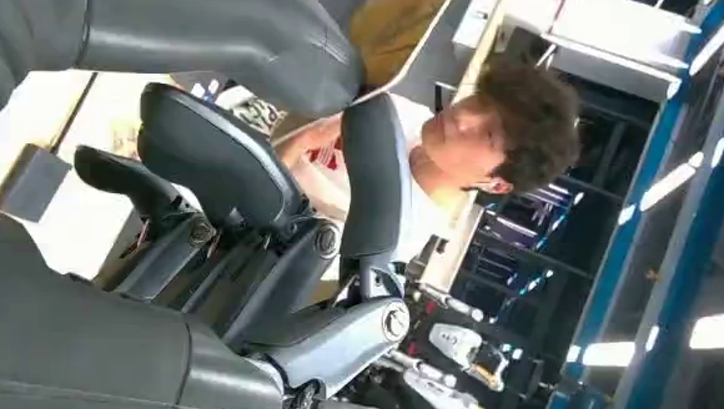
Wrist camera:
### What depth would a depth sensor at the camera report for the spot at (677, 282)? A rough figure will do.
3.9 m

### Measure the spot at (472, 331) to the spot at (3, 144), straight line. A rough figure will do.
4.1 m

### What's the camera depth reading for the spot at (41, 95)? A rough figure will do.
0.5 m

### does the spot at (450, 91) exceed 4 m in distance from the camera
no

